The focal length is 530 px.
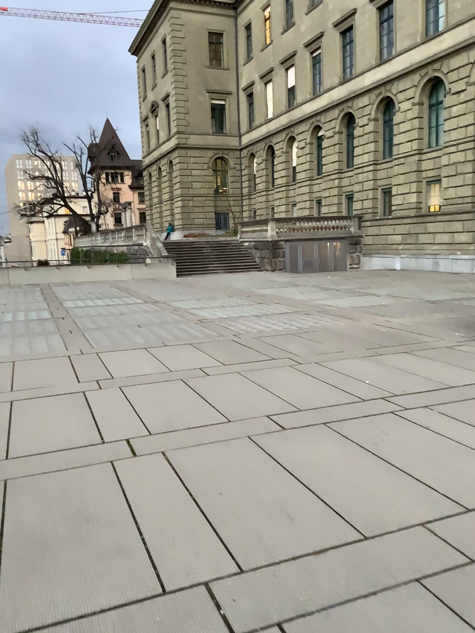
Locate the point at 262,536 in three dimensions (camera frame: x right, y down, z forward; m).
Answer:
(0.14, 1.27, 2.93)

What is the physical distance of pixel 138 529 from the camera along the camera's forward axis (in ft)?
9.97

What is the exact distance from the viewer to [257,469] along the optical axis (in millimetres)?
3801

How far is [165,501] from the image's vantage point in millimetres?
3365

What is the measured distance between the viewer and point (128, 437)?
4.47 meters

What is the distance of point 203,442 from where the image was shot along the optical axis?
433 cm

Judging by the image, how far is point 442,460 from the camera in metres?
3.92

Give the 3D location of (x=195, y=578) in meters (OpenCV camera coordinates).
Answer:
(-0.20, 1.32, 2.58)

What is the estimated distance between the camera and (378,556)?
2725 mm

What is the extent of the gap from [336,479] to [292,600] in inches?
51.7

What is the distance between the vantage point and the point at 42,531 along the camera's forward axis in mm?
3029

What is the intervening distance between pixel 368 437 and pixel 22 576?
2.78m

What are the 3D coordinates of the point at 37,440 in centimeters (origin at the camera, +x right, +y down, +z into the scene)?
(-168, 110, 444)

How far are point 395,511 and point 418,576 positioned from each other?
629 mm

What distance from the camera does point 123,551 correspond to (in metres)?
2.82
